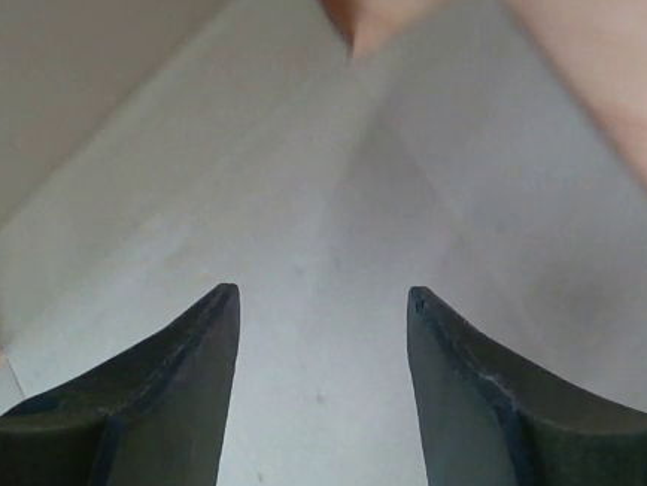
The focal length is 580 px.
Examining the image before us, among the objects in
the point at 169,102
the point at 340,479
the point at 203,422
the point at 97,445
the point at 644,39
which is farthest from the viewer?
the point at 169,102

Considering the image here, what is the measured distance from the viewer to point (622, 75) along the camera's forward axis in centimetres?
19.4

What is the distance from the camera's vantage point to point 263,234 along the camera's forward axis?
0.836 ft

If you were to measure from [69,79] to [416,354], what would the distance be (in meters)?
0.195

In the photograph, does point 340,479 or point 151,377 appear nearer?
point 151,377

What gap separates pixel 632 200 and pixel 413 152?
0.260 ft

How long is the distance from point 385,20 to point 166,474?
193 mm

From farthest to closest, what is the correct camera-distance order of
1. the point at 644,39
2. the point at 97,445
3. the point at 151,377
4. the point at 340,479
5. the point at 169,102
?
the point at 169,102 → the point at 340,479 → the point at 644,39 → the point at 151,377 → the point at 97,445

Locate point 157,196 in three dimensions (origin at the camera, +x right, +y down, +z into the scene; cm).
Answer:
(-8.0, -2.3, 27.8)

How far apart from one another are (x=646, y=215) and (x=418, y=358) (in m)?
0.112

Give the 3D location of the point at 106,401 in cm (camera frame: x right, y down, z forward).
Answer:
(-2.9, 2.1, 7.8)

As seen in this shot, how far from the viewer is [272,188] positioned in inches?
9.92

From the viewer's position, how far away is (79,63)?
0.240 meters

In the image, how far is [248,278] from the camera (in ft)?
0.850

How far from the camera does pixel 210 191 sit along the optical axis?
0.265 meters

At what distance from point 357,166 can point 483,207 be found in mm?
53

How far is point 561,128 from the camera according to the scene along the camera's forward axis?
20.3 centimetres

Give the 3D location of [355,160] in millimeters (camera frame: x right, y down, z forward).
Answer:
(13, -34, 235)

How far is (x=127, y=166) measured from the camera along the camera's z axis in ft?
0.934

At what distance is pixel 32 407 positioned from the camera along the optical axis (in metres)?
0.075

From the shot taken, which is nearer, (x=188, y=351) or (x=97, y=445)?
(x=97, y=445)

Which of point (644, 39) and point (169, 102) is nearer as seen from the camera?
point (644, 39)

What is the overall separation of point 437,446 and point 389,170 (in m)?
0.137
